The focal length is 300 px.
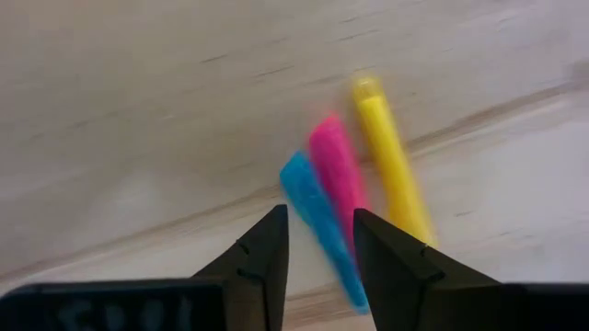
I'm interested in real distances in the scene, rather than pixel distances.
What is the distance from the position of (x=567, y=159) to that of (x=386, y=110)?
8.4cm

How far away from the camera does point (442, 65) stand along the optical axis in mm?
106

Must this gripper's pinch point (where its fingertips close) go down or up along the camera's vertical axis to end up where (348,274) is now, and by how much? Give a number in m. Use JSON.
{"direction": "down", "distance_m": 0.030}

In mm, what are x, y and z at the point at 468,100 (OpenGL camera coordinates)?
(65, 26, -112)

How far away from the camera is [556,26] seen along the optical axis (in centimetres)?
10.4

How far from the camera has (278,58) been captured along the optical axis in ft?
0.336

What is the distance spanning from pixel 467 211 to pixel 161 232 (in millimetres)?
133

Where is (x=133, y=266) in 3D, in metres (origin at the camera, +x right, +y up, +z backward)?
(-0.072, -0.043, -0.130)

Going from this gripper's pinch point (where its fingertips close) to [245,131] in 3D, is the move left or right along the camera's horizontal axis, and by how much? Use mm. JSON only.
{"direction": "left", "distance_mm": 29}

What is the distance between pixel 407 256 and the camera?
7.0cm

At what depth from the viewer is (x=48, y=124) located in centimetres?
10.6

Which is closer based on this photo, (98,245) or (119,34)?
(119,34)

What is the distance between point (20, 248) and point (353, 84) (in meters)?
0.152

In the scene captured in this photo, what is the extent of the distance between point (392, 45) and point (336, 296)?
0.372ft

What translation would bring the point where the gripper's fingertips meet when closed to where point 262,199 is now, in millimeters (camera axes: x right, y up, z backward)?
(-24, 6, -12)

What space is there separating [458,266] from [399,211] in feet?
0.195

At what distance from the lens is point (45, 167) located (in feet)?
0.366

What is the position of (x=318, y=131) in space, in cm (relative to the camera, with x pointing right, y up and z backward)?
(0.8, 1.4, -11.2)

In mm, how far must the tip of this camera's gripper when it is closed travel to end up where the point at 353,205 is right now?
19

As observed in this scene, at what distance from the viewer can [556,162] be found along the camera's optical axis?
0.124 metres

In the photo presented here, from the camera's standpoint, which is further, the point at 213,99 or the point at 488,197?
the point at 488,197

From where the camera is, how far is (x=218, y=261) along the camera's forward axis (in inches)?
2.59

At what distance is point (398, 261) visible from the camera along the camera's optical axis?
0.230 feet
